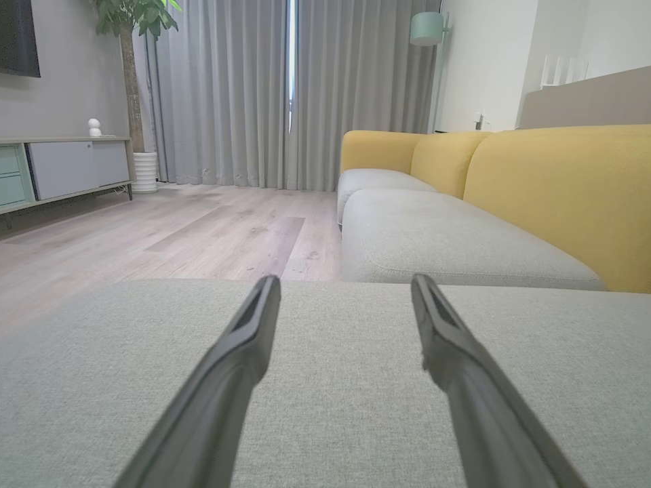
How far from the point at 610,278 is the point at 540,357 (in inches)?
23.23

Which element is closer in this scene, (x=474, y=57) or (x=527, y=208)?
(x=527, y=208)

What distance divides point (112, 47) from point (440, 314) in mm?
3759

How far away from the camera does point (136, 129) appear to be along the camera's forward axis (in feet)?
9.895

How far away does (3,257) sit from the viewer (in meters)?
1.502

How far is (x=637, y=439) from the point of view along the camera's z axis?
219 mm

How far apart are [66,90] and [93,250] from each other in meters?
1.575

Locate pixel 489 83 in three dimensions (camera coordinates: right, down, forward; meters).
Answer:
(1.044, -1.029, 2.071)

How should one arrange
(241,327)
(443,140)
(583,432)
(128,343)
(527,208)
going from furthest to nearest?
1. (443,140)
2. (527,208)
3. (128,343)
4. (583,432)
5. (241,327)

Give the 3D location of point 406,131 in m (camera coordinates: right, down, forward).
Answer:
(0.861, -1.189, 3.507)

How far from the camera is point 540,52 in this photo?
5.307 ft

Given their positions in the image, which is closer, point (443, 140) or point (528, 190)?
point (528, 190)

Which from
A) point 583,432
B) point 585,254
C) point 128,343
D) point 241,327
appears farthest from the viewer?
point 585,254

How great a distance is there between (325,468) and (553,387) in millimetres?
211

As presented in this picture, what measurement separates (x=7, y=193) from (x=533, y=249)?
2327mm

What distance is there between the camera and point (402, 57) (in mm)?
3311

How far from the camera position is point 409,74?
3350mm

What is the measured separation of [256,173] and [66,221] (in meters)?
1.945

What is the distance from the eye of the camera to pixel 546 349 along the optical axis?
1.052 feet

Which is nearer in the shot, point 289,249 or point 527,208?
point 527,208

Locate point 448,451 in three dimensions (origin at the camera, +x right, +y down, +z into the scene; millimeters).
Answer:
(85, 144, 215)

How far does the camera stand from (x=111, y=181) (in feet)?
8.197

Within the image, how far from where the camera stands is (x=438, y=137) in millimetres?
2198
